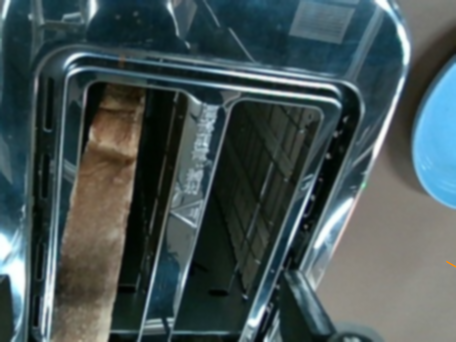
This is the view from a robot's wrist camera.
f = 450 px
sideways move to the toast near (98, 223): Left 1.4 cm
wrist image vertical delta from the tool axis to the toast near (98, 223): Up 3.0 cm
